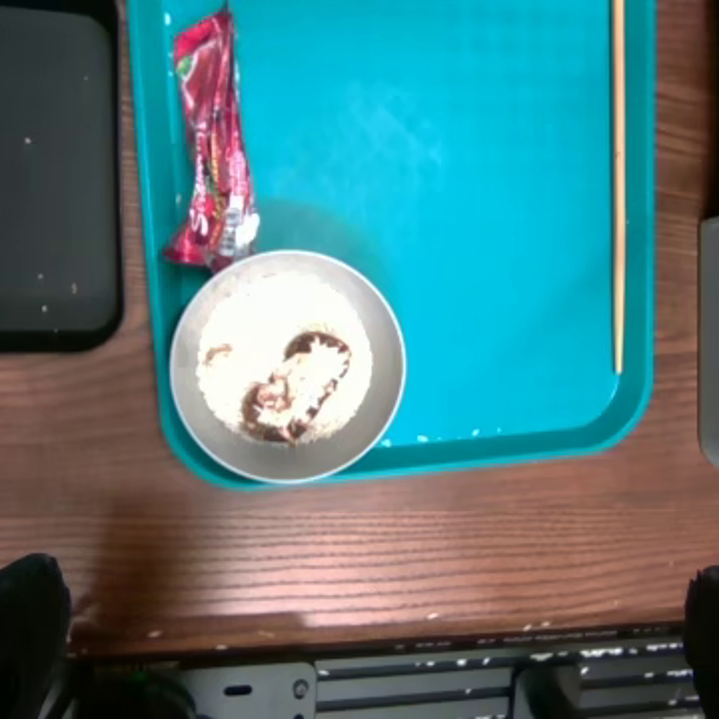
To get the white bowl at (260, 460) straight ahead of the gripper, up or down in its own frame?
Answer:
You'd move down.
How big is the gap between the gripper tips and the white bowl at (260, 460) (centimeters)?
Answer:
That's about 25.9 centimeters.
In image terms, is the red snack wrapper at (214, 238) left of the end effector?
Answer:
Yes
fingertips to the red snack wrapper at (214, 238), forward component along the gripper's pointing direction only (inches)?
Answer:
Still 9.9 inches.
